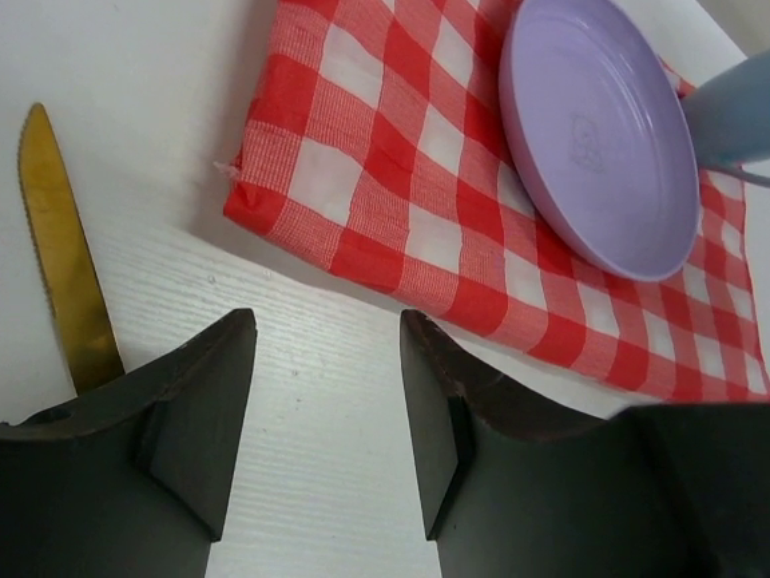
A person stands in front of the camera, facing it. Which of their hands, right or left, is nearer to the mug?

Left

Suppose the image were accidentally flipped top-to-bottom. On which side of centre would the mug then be, left or right?

Right

